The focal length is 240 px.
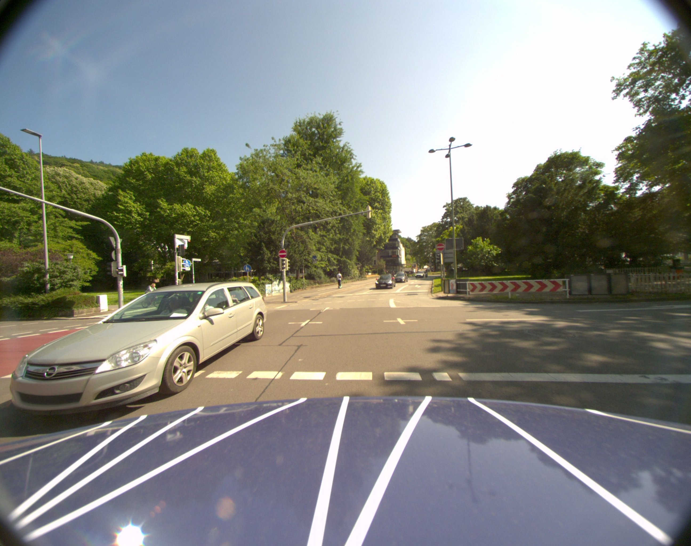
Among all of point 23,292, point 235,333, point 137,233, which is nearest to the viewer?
point 235,333

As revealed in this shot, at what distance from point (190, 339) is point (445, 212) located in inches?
2473

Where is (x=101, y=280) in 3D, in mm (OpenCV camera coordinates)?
(-53998, 1019, 53417)

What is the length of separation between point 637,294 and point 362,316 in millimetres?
14601

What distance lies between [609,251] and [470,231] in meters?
27.7

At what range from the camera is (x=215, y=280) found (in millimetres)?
59103

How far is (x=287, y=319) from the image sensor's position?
32.8ft

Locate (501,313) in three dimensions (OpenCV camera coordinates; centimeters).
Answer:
(554, 137, 871)

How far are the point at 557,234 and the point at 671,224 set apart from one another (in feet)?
21.8

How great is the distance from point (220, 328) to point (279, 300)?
1482 cm

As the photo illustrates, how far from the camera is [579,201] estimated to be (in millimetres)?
18382

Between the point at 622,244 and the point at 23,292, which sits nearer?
the point at 23,292

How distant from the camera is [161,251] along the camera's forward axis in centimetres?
5799

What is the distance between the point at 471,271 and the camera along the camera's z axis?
42.9m

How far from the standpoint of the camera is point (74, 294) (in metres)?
14.4

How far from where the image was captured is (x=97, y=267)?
24.5 metres

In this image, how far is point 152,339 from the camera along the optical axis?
335 cm

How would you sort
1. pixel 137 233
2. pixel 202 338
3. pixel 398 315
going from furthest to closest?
pixel 137 233, pixel 398 315, pixel 202 338

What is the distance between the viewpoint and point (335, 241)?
3603cm

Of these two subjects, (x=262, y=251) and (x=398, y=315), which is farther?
(x=262, y=251)

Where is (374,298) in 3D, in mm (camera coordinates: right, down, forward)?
(1910, 1548, 16736)

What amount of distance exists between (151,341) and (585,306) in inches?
539

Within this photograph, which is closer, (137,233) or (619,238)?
(619,238)
